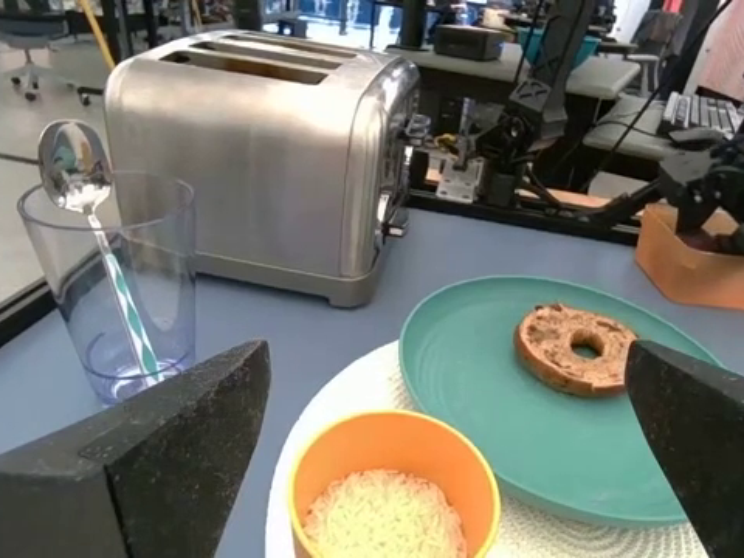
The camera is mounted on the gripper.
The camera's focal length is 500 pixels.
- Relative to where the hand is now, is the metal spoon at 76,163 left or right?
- left
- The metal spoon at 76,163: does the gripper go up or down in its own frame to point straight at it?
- up
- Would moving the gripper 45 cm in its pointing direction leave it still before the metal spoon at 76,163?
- no
